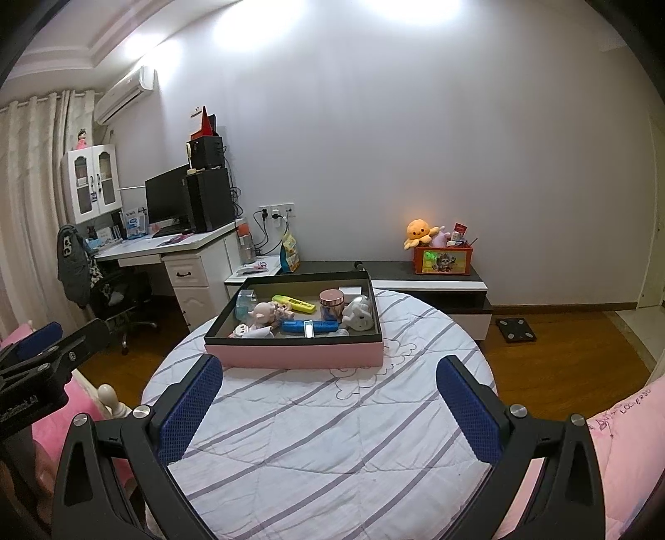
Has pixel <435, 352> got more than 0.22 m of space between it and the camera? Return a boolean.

true

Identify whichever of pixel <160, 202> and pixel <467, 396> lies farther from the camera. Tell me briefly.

From the camera's viewpoint, the farther of pixel <160, 202> and pixel <467, 396> is pixel <160, 202>.

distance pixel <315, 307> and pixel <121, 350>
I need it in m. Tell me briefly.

From pixel <315, 307> to pixel <121, 350> it is 1.925 m.

